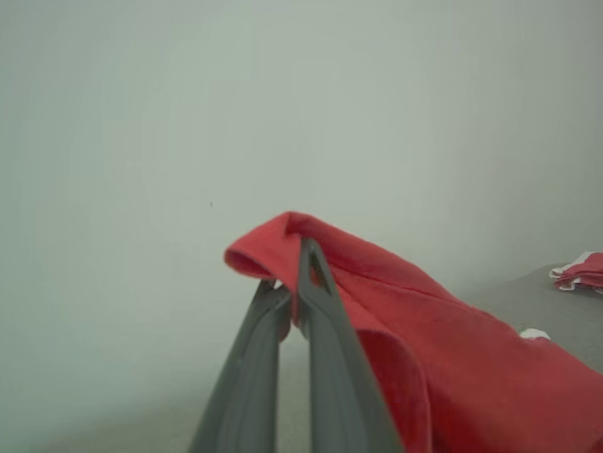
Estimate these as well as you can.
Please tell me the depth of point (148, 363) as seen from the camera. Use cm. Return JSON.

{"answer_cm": 47.6}

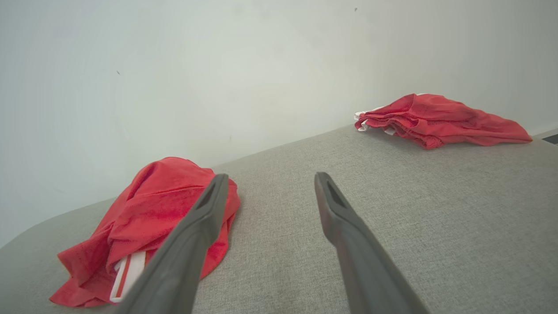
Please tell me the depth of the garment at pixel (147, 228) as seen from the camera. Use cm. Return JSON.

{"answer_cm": 19.4}

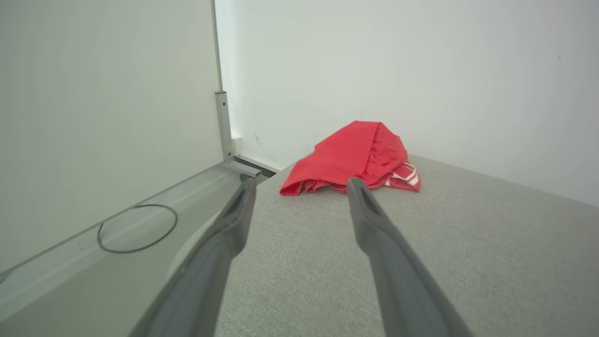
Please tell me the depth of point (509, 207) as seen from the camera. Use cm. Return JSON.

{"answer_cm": 33.4}

